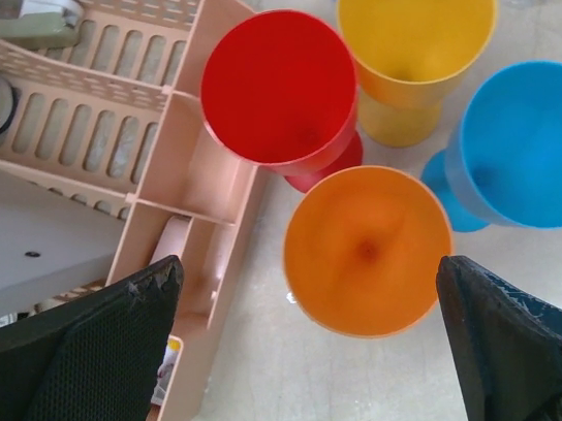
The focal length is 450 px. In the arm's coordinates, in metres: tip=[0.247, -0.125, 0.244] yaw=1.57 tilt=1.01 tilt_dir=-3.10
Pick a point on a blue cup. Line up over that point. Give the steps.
Blue cup: at (526, 169)
Going straight down, the gripper lands at: (343, 267)
Offset right in the picture ≈ 0.121 m
Offset up in the picture ≈ 0.064 m
Picture right, in the arm's axes = (cos(yaw), sin(yaw)) = (cos(1.57), sin(1.57)) = (0.001, 1.000)
Picture up, in the arm's axes = (-sin(yaw), cos(yaw)) = (-1.000, 0.001)
Move = offset right × picture right + offset up × picture up = 0.121 × (0.001, 1.000) + 0.064 × (-1.000, 0.001) = (-0.064, 0.121) m
Target = tip + move = (0.247, -0.125) + (-0.064, 0.121) = (0.183, -0.004) m
Length of the move = √((-0.064)² + 0.121²) = 0.137 m
Lined up before the move (within 0.02 m)? 0.137 ≥ 0.02, so no
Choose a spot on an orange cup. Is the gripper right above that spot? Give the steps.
Orange cup: at (367, 243)
Going straight down, the gripper lands at: (343, 267)
Offset right in the picture ≈ 0.016 m
Offset up in the picture ≈ 0.018 m
Picture right, in the arm's axes = (cos(yaw), sin(yaw)) = (cos(1.57), sin(1.57)) = (0.001, 1.000)
Picture up, in the arm's axes = (-sin(yaw), cos(yaw)) = (-1.000, 0.001)
Move = offset right × picture right + offset up × picture up = 0.016 × (0.001, 1.000) + 0.018 × (-1.000, 0.001) = (-0.018, 0.016) m
Target = tip + move = (0.247, -0.125) + (-0.018, 0.016) = (0.229, -0.109) m
Length of the move = √((-0.018)² + 0.016²) = 0.024 m
Lined up (within 0.02 m)? 0.024 ≥ 0.02, so no
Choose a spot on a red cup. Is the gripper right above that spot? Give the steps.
Red cup: at (279, 77)
Going straight down, the gripper lands at: (343, 267)
Offset right in the picture ≈ -0.039 m
Offset up in the picture ≈ 0.117 m
Picture right, in the arm's axes = (cos(yaw), sin(yaw)) = (cos(1.57), sin(1.57)) = (0.001, 1.000)
Picture up, in the arm's axes = (-sin(yaw), cos(yaw)) = (-1.000, 0.001)
Move = offset right × picture right + offset up × picture up = -0.039 × (0.001, 1.000) + 0.117 × (-1.000, 0.001) = (-0.117, -0.039) m
Target = tip + move = (0.247, -0.125) + (-0.117, -0.039) = (0.130, -0.164) m
Length of the move = √((-0.117)² + (-0.039)²) = 0.123 m
Lined up (within 0.02 m)? 0.123 ≥ 0.02, so no
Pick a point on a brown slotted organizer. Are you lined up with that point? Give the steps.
Brown slotted organizer: at (105, 139)
Going straight down, the gripper lands at: (343, 267)
Offset right in the picture ≈ -0.221 m
Offset up in the picture ≈ 0.113 m
Picture right, in the arm's axes = (cos(yaw), sin(yaw)) = (cos(1.57), sin(1.57)) = (0.001, 1.000)
Picture up, in the arm's axes = (-sin(yaw), cos(yaw)) = (-1.000, 0.001)
Move = offset right × picture right + offset up × picture up = -0.221 × (0.001, 1.000) + 0.113 × (-1.000, 0.001) = (-0.113, -0.221) m
Target = tip + move = (0.247, -0.125) + (-0.113, -0.221) = (0.134, -0.346) m
Length of the move = √((-0.113)² + (-0.221)²) = 0.248 m
Lined up (within 0.02 m)? 0.248 ≥ 0.02, so no
